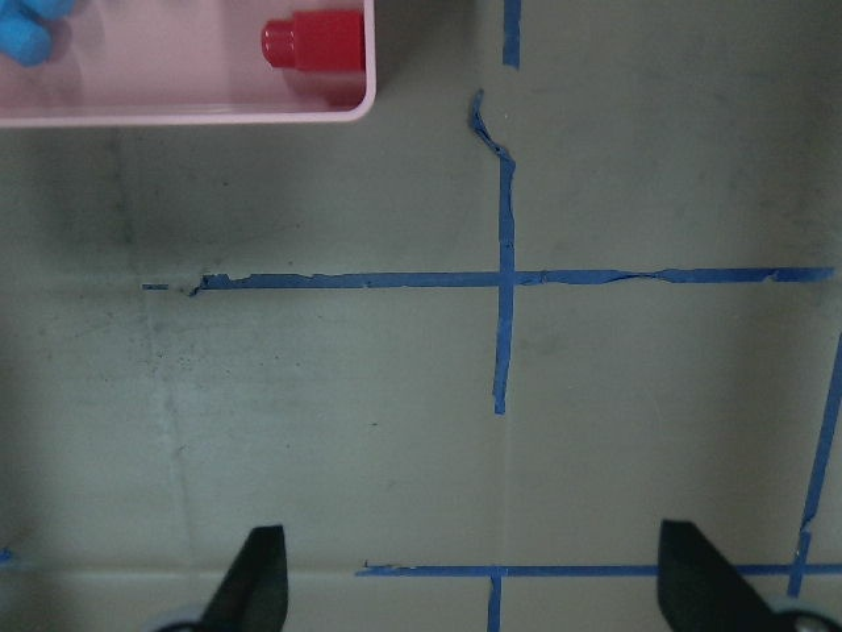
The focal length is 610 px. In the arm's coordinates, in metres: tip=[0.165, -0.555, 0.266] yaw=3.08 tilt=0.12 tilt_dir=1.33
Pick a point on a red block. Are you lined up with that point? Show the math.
Red block: pixel (315, 40)
Where the gripper would land: (449, 309)
Offset right in the image ≈ -0.074 m
Offset up in the image ≈ 0.168 m
Image right, in the arm's axes = (cos(yaw), sin(yaw)) = (cos(3.08), sin(3.08)) = (-0.998, 0.062)
Image up, in the arm's axes = (-sin(yaw), cos(yaw)) = (-0.062, -0.998)
Move = offset right * image right + offset up * image up = -0.074 * (-0.998, 0.062) + 0.168 * (-0.062, -0.998) = (0.063, -0.172) m
Goal = tip + move = (0.165, -0.555) + (0.063, -0.172) = (0.228, -0.727) m
Length of the move = sqrt(0.063^2 + (-0.172)^2) = 0.183 m
Lined up (within 0.02 m)? 0.183 >= 0.02, so no
